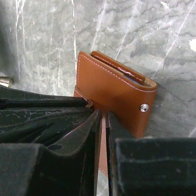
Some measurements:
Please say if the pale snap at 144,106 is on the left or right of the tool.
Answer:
right
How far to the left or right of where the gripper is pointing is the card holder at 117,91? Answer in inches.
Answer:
Roughly 0.3 in right.
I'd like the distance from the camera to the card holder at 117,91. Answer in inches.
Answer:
The camera is 5.2 in from the card holder at 117,91.
